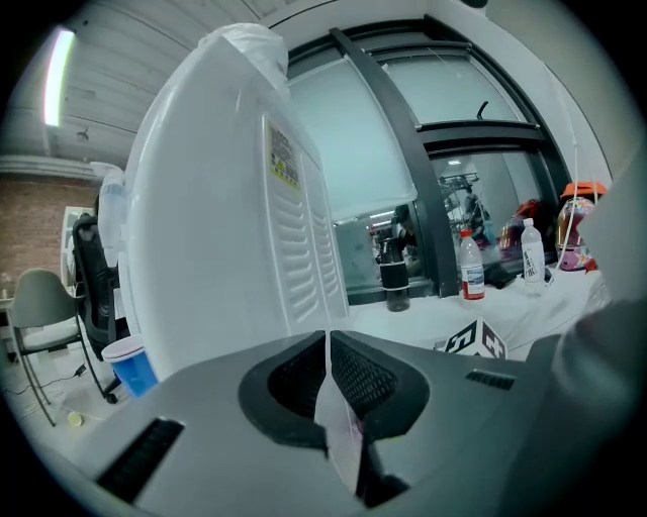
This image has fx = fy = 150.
Of the surface at [432, 364] and the surface at [225, 321], which sits deeper in the scene? Answer in a sentence.

I'd go with the surface at [225, 321].

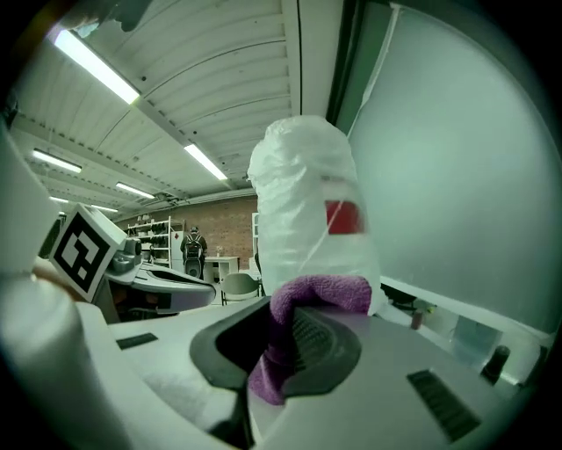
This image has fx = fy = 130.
Of the surface at [228, 148] and the surface at [248, 196], which sits deeper in the scene? Answer in a sentence.

I'd go with the surface at [248, 196].

